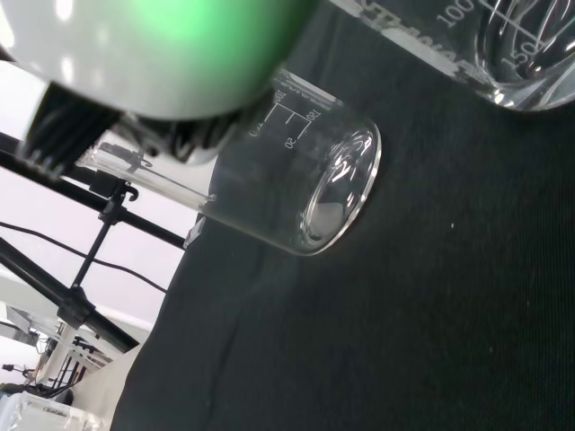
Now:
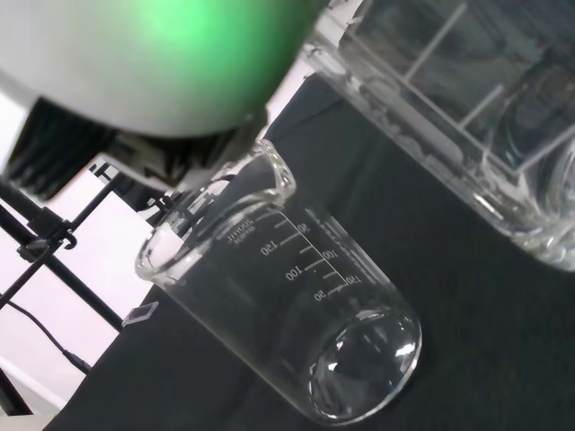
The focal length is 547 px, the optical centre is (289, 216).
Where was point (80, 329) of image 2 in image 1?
hidden
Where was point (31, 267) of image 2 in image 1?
[105, 224]
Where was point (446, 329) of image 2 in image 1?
[399, 128]
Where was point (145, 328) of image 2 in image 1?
[199, 242]
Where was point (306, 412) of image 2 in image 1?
[297, 249]
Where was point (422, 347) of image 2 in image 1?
[381, 154]
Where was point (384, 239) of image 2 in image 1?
[355, 72]
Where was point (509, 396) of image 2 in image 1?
[445, 160]
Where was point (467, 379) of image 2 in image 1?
[414, 162]
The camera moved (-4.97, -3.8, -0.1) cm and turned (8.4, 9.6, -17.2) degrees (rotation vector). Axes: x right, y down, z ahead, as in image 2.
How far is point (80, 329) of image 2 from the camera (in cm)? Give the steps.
Same point in image 1: hidden, so can't triangulate
Depth ≈ 163.2 cm
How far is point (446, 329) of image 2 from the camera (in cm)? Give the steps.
Same point in image 1: (399, 128)
Lens distortion: small
With the camera's turn undone = (399, 128) rotated by (-8.4, -9.6, 17.2) degrees = (315, 231)
Shift in x = 315 - 446 = -131 px
Pixels from centre = 315 - 289 = 26 px
Depth = (focal length * move right - pixels from centre * move ahead) / shift = (547 * (-4.97) - 26 * (-0.1)) / (-131) = (-2718.59 - (-2.6)) / (-131) = -2715.99 / (-131) = 20.7 cm
